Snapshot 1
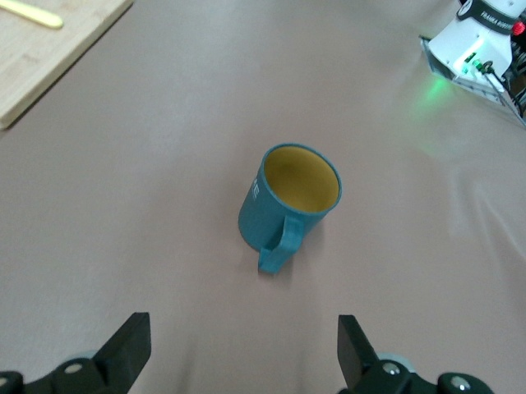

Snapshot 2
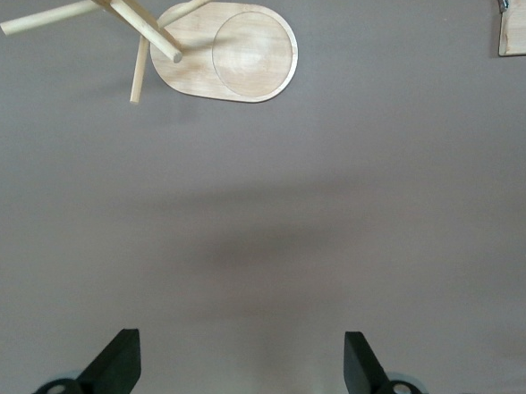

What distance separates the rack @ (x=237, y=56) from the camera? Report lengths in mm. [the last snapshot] Around 517 mm.
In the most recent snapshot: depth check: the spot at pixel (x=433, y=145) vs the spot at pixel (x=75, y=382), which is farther The spot at pixel (x=433, y=145).
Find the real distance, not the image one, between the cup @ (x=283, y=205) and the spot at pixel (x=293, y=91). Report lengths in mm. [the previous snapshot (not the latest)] Around 321 mm.
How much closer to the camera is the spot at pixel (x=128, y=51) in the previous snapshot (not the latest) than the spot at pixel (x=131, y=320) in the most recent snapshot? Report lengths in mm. 171 mm.
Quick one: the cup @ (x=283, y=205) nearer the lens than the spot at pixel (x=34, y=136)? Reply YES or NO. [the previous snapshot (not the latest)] YES.
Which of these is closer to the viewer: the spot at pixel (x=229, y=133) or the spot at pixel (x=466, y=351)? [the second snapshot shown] The spot at pixel (x=229, y=133).
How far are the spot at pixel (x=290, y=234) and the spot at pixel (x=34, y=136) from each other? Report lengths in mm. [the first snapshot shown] Around 286 mm.
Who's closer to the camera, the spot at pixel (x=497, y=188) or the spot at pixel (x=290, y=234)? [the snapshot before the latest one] The spot at pixel (x=290, y=234).
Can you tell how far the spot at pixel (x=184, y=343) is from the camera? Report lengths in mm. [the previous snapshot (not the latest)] Around 269 mm.
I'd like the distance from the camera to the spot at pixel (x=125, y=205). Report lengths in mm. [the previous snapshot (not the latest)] Around 321 mm.
